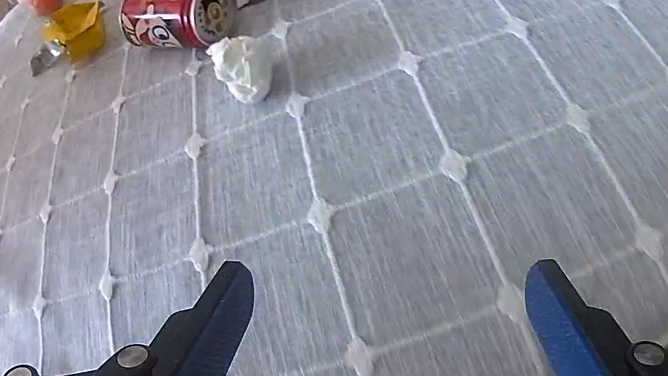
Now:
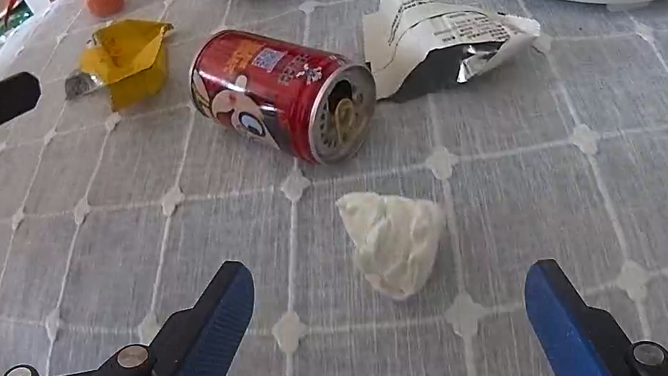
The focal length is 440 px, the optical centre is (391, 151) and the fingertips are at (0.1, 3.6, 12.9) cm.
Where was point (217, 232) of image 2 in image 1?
[149, 108]
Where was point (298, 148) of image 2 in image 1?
[190, 39]
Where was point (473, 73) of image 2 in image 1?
out of view
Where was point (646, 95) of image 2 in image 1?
out of view
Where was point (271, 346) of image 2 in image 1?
[184, 157]
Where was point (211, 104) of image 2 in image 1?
[135, 30]
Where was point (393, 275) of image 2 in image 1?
[244, 81]
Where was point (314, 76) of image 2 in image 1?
out of view
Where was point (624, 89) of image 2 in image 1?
out of view
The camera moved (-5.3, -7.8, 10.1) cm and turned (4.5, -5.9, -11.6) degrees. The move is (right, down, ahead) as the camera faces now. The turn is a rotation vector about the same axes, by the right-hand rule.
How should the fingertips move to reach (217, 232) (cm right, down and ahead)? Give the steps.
Match in image 1: (149, 108)
Lens distortion: too large to triangulate
Estimated depth: about 19.8 cm
Right of the camera: about -8.4 cm
Down from the camera: about 3.9 cm
From the fingertips = (right, down, depth) - fingertips = (-8.4, 3.9, 19.8) - (0.1, 3.6, 12.9) = (-8.5, 0.3, 6.9) cm
Between the fingers? no
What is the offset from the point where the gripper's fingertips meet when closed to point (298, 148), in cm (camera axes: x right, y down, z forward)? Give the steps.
Match in image 1: (190, 39)
Lens distortion: too large to triangulate
Estimated depth: about 18.6 cm
Right of the camera = (x - centre x) * depth / focal length = (298 - 391) * 18.6 / 440 = -3.9 cm
Down from the camera = (y - centre y) * depth / focal length = (148 - 151) * 18.6 / 440 = -0.1 cm
From the fingertips = (right, down, depth) - fingertips = (-3.9, -0.1, 18.6) - (0.1, 3.6, 12.9) = (-4.0, -3.7, 5.7) cm
Between the fingers? no
